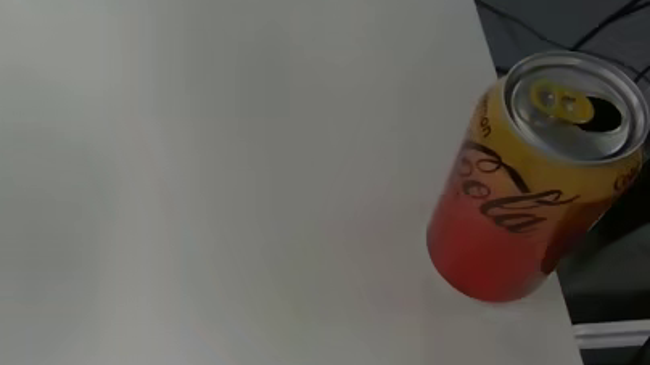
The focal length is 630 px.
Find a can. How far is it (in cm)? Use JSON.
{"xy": [544, 153], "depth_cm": 23.2}
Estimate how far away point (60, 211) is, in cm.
37.1
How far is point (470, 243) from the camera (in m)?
0.297
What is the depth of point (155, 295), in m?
0.342
